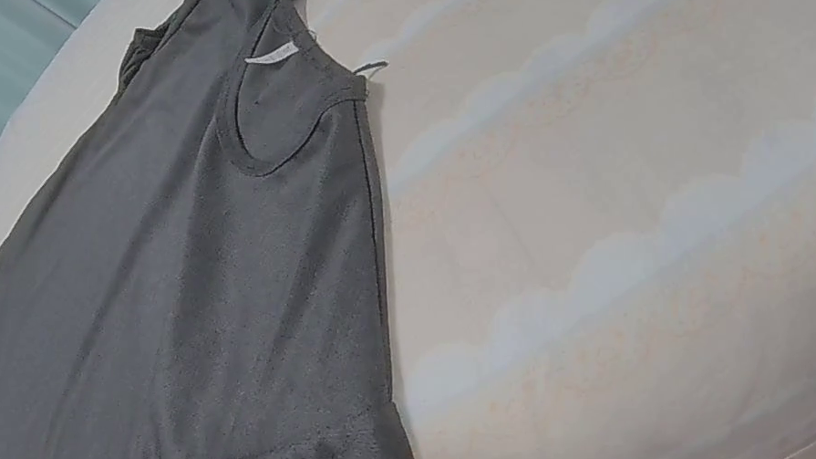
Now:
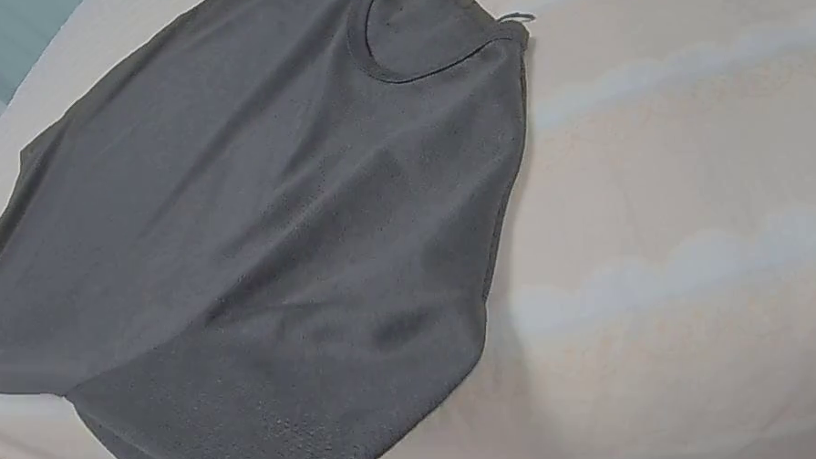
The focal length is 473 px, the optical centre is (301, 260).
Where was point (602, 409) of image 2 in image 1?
[546, 456]
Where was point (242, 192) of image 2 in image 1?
[155, 309]
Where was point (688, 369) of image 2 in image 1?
[624, 392]
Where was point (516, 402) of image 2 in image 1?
out of view
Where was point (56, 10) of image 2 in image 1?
out of view
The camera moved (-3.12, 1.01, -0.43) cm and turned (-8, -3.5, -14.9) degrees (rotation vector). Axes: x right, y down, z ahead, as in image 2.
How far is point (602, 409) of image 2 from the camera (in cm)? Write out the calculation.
Same point in image 1: (546, 456)
Lens distortion: too large to triangulate
Depth: about 13.0 cm
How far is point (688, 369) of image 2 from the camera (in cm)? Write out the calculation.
Same point in image 1: (624, 392)
Lens distortion: too large to triangulate
Depth: about 11.4 cm
